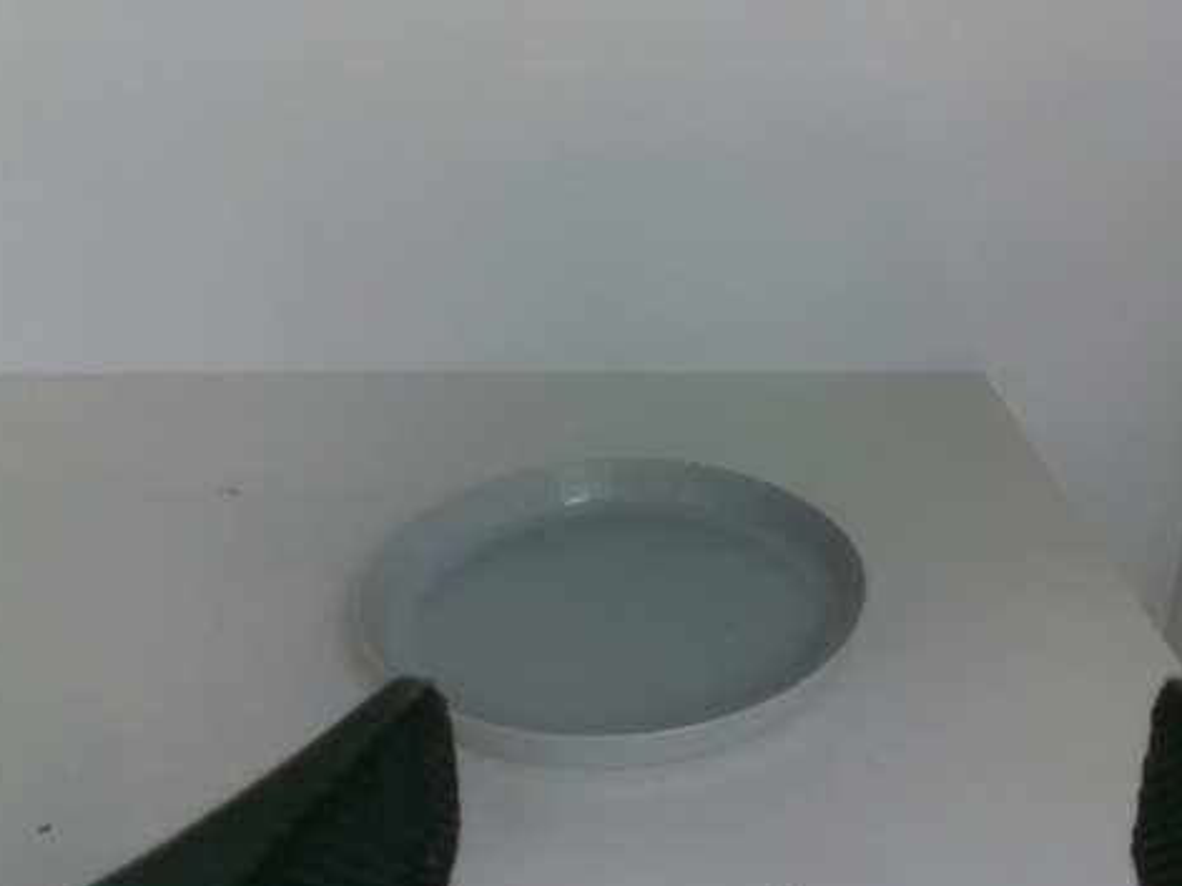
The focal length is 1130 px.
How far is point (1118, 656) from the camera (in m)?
0.415
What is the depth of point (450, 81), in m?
0.567
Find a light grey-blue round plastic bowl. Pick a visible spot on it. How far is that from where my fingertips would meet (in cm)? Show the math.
Where the fingertips would meet: at (798, 763), depth ≈ 11.9 cm
Light grey-blue round plastic bowl: at (613, 598), depth ≈ 44.0 cm
Forward = object depth - fingertip depth = 44.0 - 11.9 = 32.1 cm
Right of the fingertips ≈ -5.2 cm
Down from the fingertips ≈ 2.3 cm
Straight-line distance = √(forward² + right² + down²) = √(32.1² + (-5.2)² + 2.3²) = 32.6 cm
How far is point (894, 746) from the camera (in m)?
0.368
